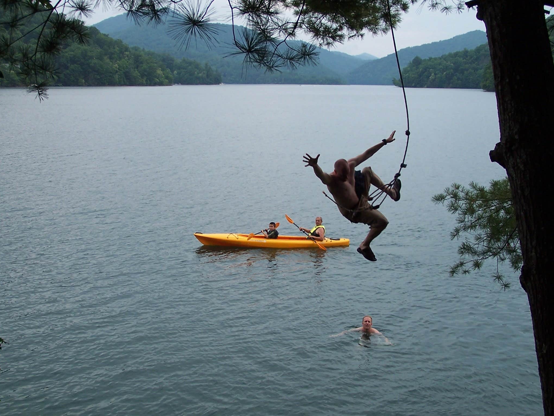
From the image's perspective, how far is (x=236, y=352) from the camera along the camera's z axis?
13513 mm

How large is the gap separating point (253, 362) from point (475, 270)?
32.2 ft

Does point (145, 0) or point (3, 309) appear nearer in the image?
point (145, 0)

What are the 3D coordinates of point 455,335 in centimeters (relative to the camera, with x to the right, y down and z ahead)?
(464, 330, 1472)

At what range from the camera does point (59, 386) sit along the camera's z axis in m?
11.8

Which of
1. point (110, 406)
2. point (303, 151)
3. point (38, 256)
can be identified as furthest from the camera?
point (303, 151)

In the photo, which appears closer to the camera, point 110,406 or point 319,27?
point 319,27

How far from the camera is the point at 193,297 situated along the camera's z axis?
16.7m

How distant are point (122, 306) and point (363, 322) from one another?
674 centimetres

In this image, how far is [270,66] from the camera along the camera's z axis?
7059mm

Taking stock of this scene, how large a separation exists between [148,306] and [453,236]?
28.0 feet

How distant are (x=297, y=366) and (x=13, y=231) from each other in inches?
567

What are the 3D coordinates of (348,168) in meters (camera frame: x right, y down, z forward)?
(0.80, -0.45, 6.38)

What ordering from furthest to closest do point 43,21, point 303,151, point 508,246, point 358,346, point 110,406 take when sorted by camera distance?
1. point 303,151
2. point 358,346
3. point 110,406
4. point 508,246
5. point 43,21

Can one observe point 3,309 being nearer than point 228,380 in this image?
No

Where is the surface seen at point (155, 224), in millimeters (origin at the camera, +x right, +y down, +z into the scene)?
(-5240, 709, 24283)

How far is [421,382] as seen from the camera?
1260 cm

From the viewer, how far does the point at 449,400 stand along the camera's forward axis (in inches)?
472

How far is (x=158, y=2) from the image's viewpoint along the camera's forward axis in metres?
6.15

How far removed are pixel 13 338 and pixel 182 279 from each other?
18.5 ft

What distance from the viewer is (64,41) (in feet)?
21.0

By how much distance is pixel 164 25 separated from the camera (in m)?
6.71

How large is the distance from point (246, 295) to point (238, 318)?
5.17 feet
